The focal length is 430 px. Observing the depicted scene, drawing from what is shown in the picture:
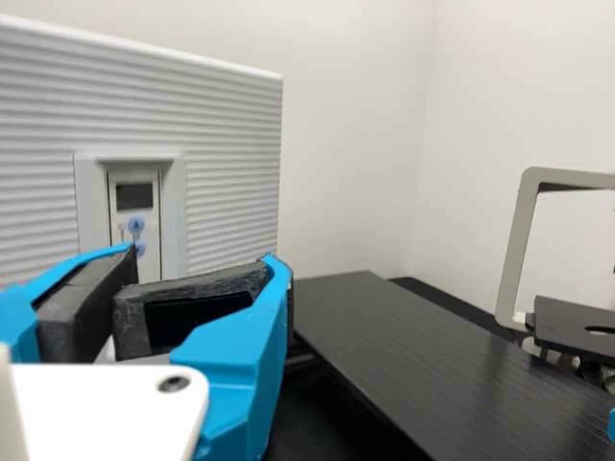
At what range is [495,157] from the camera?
0.865 meters

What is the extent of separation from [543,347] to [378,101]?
592 millimetres

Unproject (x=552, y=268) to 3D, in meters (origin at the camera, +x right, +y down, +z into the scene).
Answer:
(0.338, 0.055, 0.592)

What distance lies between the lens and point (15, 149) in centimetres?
24.4

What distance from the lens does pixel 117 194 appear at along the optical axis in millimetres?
295

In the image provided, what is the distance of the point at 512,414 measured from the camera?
390mm

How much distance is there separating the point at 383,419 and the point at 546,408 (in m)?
0.155

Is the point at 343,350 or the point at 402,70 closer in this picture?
the point at 343,350

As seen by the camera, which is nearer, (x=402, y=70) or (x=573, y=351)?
(x=573, y=351)

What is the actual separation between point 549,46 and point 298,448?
30.20 inches

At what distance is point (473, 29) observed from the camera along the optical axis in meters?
0.883

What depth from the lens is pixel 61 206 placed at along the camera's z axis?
0.879 feet

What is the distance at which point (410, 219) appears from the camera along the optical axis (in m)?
1.024

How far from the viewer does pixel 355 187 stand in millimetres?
927

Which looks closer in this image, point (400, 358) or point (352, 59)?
point (400, 358)

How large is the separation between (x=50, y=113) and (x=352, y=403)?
1.690 ft

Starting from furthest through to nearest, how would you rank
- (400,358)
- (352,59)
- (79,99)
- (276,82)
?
(352,59)
(400,358)
(276,82)
(79,99)

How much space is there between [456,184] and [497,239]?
14.9cm

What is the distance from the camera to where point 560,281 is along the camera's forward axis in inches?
23.75

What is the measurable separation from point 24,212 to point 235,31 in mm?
576

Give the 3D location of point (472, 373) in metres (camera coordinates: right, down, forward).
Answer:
(0.176, 0.151, 0.452)

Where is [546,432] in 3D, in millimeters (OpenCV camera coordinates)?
(207, 174, 369)

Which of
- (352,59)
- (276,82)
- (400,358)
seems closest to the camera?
(276,82)
